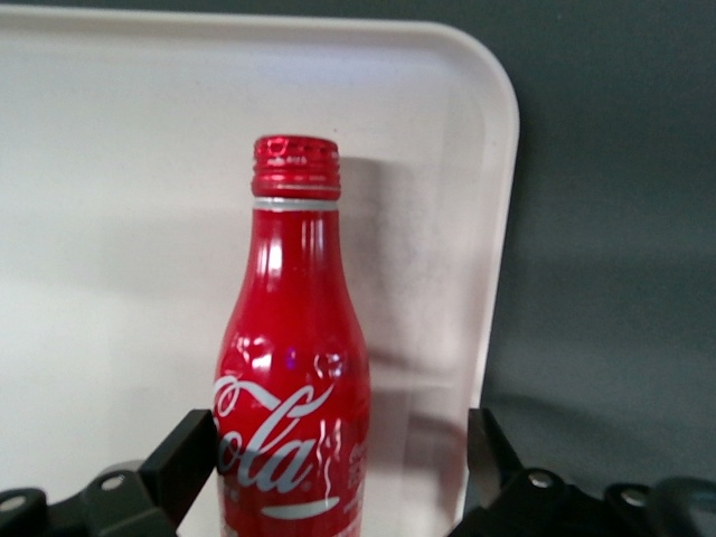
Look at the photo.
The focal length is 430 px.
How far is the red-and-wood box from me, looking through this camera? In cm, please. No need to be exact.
Not found

Give a pixel on a bottle, and its distance along the optical axis in cm.
(293, 370), 13 centimeters

Depth order question: does the point at (175, 493) come after the point at (676, 190) going away from the camera? (yes/no)
No

